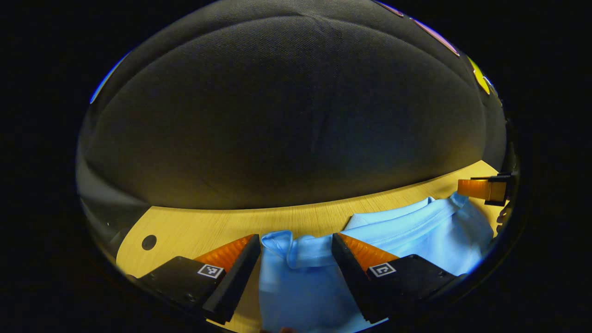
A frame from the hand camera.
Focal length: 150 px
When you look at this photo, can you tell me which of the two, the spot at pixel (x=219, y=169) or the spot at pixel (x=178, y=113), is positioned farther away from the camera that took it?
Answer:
the spot at pixel (x=219, y=169)
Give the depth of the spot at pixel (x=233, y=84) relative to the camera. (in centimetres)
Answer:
8.5 cm
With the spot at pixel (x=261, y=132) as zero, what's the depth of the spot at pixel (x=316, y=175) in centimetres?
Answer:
4.8 cm
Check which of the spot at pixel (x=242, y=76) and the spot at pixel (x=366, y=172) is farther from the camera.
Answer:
the spot at pixel (x=366, y=172)
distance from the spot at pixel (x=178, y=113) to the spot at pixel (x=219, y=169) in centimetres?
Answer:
8.3 cm
